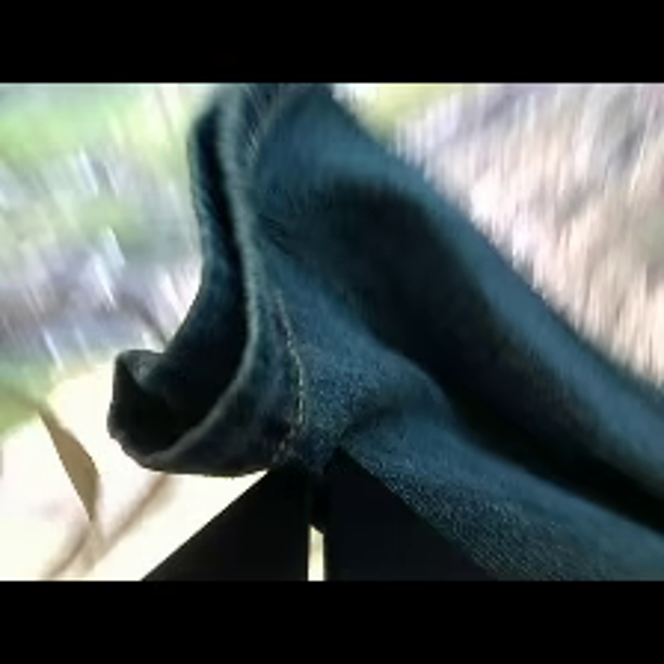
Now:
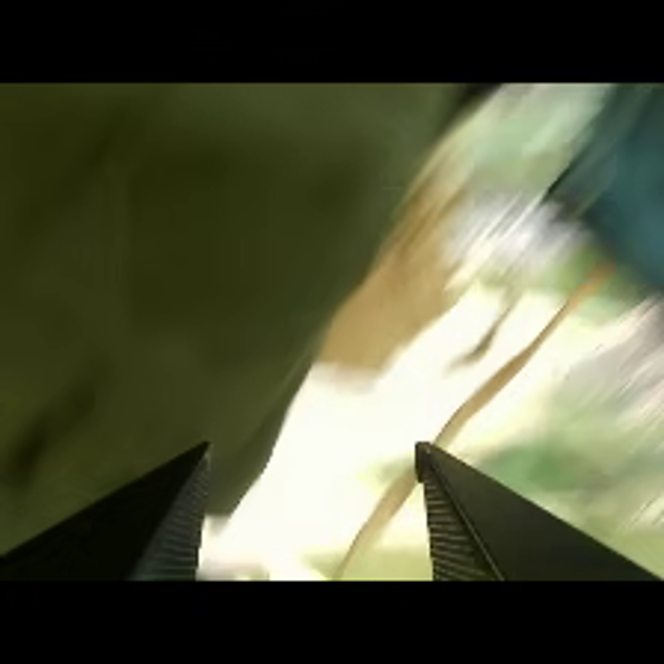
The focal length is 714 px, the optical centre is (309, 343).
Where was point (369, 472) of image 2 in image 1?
out of view
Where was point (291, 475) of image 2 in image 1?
out of view
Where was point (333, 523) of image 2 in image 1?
out of view
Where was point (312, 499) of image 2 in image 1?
out of view
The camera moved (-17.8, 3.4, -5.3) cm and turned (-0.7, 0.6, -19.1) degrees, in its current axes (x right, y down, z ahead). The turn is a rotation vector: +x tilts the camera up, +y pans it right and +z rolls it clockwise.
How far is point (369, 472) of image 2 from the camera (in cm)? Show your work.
Match in image 1: out of view, so can't triangulate
Depth ≈ 34.1 cm
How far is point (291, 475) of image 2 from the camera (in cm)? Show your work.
Match in image 1: out of view, so can't triangulate
Depth ≈ 33.6 cm
